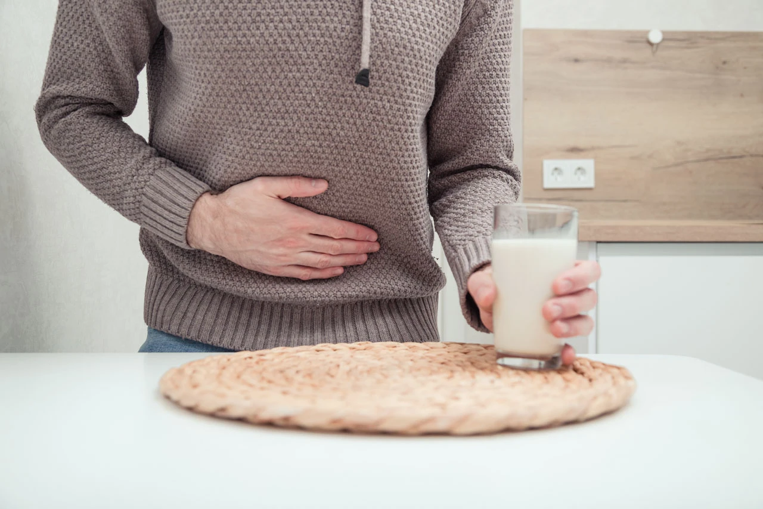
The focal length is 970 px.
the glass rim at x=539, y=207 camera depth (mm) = 836
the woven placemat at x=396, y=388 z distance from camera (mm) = 772
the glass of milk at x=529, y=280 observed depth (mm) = 841
